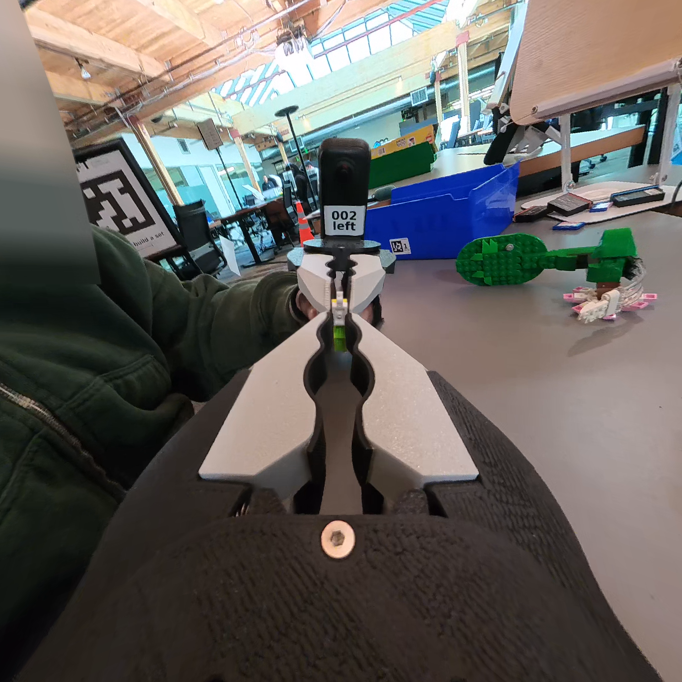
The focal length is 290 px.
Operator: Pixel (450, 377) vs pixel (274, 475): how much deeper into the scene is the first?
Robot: Approximately 0.186 meters.
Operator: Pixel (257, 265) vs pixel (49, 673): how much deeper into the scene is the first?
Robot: Approximately 4.488 meters.
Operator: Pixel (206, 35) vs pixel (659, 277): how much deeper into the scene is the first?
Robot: Approximately 4.193 meters.
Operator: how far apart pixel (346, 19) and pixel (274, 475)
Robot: Approximately 7.010 meters.
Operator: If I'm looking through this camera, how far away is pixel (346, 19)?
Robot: Approximately 4.675 meters.
